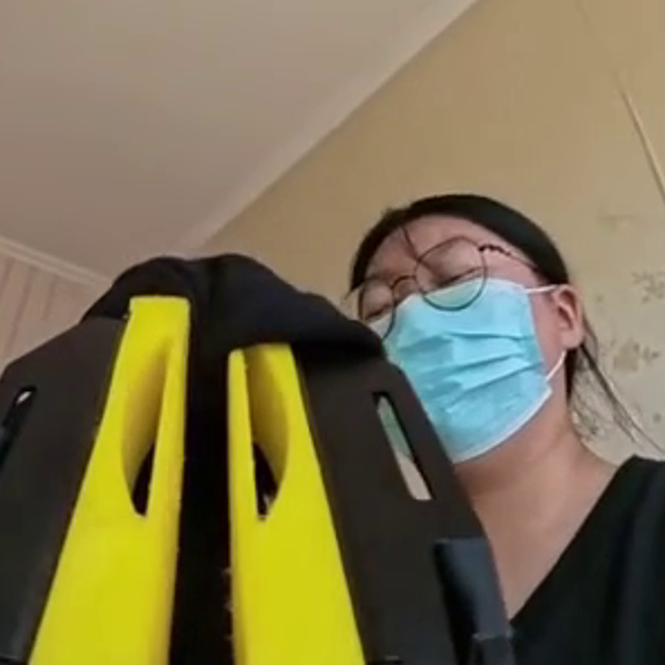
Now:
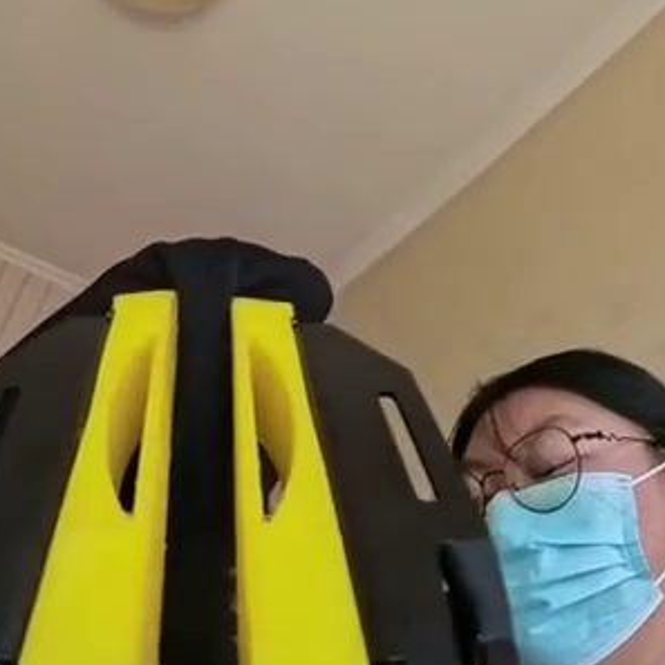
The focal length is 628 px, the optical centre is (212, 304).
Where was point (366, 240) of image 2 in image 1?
[254, 171]
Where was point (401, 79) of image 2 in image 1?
[280, 17]
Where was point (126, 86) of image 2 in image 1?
[12, 29]
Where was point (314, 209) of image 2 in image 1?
[199, 146]
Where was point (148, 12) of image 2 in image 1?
out of view
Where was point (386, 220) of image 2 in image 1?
[268, 155]
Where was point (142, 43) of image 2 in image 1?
out of view
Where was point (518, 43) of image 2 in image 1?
out of view
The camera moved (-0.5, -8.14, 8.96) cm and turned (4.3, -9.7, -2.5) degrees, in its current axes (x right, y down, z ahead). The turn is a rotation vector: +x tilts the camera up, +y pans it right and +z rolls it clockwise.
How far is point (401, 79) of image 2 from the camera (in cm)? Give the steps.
Same point in image 1: (280, 17)
Lens distortion: too large to triangulate
Depth by eye ≈ 219.5 cm
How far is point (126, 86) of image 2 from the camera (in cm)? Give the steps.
Same point in image 1: (12, 29)
Lens distortion: too large to triangulate
Depth by eye ≈ 252.1 cm
